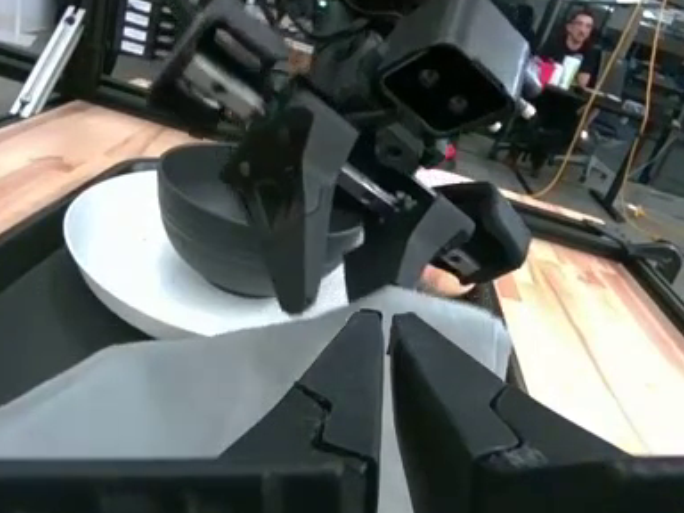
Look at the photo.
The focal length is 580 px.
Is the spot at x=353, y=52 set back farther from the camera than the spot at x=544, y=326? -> no
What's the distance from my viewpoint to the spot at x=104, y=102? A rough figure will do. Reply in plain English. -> The depth is 28 inches.
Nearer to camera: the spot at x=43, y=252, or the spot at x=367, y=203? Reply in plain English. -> the spot at x=367, y=203
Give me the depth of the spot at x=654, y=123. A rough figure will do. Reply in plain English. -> The depth is 176 inches.
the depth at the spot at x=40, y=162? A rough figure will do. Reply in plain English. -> I'd say 20 inches.
